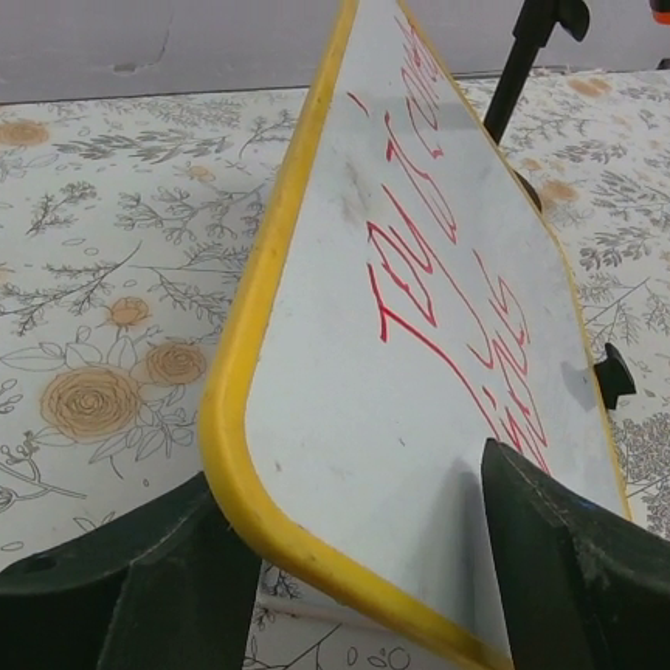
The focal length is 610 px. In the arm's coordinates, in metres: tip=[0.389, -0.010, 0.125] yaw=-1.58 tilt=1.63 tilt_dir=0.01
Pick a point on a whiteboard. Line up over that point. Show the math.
Whiteboard: pixel (404, 332)
Going straight down, the gripper lands at: (377, 451)
Error right in the image ≈ 0.002 m
Error up in the image ≈ 0.023 m
Image right, in the arm's axes = (cos(yaw), sin(yaw)) = (cos(-1.58), sin(-1.58)) = (-0.009, -1.000)
Image up, in the arm's axes = (-sin(yaw), cos(yaw)) = (1.000, -0.009)
Move = error right · image right + error up · image up = 0.002 · (-0.009, -1.000) + 0.023 · (1.000, -0.009) = (0.023, -0.002) m
Goal = tip + move = (0.389, -0.010) + (0.023, -0.002) = (0.412, -0.012) m
Length of the move = √(0.023² + (-0.002)²) = 0.023 m
Lined up before moving (within 0.02 m)? 0.023 ≥ 0.02, so no
